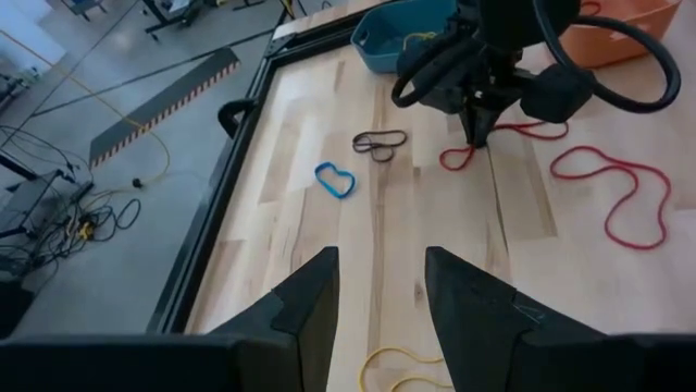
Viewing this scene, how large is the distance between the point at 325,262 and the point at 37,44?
21.127 ft

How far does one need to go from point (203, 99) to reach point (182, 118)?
21.7 centimetres

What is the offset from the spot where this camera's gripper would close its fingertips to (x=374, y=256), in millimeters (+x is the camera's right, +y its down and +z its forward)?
(15, 41, 262)

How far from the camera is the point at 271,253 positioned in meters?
0.428

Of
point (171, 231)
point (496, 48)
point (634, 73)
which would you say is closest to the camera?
point (496, 48)

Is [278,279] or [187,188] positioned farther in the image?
[187,188]

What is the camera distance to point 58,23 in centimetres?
511.5

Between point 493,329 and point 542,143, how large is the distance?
0.364 metres

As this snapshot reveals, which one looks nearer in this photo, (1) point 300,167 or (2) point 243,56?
(1) point 300,167

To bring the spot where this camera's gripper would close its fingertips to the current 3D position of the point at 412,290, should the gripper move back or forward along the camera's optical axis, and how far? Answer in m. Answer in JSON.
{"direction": "forward", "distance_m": 0.225}

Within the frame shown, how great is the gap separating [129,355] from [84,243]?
2710mm

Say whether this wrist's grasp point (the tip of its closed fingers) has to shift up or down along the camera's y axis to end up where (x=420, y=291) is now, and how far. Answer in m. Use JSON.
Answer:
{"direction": "down", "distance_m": 0.067}

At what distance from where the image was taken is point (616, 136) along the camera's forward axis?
1.132 feet

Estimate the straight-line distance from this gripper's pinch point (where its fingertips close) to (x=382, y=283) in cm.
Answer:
25.0

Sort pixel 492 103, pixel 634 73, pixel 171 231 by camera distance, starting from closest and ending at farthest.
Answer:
pixel 492 103, pixel 634 73, pixel 171 231

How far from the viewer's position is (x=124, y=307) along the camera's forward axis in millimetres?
1718

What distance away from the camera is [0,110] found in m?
4.499

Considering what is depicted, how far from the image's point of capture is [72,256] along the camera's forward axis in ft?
7.046

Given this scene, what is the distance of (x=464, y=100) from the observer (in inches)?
12.41

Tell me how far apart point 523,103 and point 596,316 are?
184 mm

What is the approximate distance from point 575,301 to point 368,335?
0.176 meters

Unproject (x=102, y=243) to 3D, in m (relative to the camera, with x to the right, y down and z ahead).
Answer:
(-1.494, 0.264, 2.098)

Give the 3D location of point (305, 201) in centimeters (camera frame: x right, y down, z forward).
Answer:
(-5.9, 0.3, 45.5)

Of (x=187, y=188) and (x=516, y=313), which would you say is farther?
(x=187, y=188)

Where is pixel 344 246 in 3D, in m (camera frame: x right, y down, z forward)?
(-0.008, 0.052, 0.392)

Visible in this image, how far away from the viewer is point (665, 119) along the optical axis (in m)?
0.336

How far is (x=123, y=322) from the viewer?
1664mm
